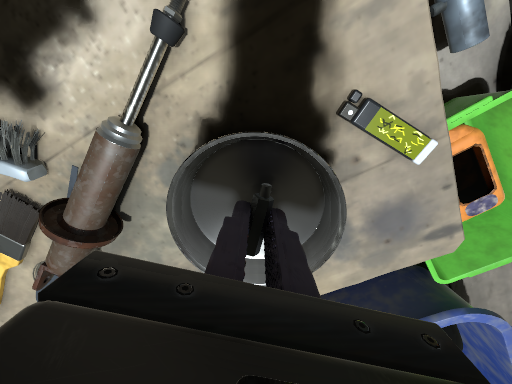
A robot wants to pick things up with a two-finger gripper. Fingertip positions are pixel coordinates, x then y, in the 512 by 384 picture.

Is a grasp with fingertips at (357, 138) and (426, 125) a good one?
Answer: No

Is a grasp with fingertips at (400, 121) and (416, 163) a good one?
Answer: No

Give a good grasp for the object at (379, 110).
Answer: [[366, 150], [404, 101]]

